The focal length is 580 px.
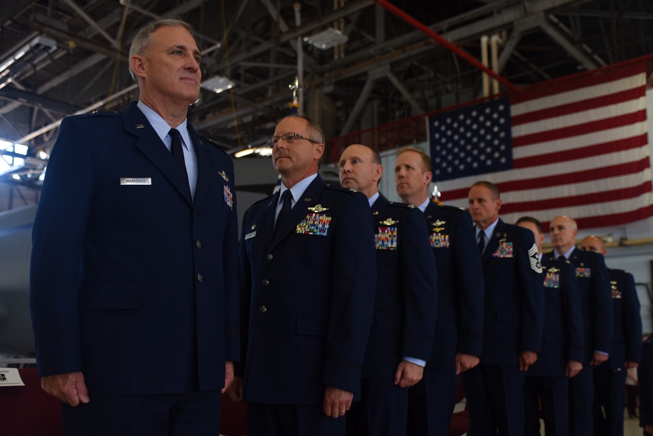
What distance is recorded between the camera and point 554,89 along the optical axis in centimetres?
821

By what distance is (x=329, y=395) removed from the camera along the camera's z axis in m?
1.86

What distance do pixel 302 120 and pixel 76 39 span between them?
8096mm

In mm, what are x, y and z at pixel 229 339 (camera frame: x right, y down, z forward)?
(-281, 351, 1671)

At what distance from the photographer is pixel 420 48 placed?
982 centimetres

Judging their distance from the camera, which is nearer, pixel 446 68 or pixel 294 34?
pixel 294 34

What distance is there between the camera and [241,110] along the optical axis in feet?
39.9

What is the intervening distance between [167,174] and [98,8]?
34.4 feet

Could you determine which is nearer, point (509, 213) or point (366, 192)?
point (366, 192)

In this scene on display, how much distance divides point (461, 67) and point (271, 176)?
935 cm

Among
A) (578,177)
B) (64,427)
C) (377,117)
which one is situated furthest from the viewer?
(377,117)

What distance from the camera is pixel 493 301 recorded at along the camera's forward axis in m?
3.55

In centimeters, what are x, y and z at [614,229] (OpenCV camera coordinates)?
(388, 16, 778)

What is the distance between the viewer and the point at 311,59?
11.4m

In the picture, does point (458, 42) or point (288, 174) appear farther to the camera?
point (458, 42)

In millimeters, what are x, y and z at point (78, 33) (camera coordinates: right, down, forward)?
(-4784, -3568, 11148)

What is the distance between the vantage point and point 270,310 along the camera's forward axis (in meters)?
2.04

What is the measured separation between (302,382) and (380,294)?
680 millimetres

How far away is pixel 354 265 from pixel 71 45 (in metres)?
8.96

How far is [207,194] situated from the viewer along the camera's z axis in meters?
1.60

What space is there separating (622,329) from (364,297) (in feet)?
14.9

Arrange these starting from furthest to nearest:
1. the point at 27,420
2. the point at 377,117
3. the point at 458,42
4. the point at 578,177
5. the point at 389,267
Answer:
the point at 377,117 > the point at 458,42 > the point at 578,177 > the point at 389,267 > the point at 27,420

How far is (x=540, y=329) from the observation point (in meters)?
3.42
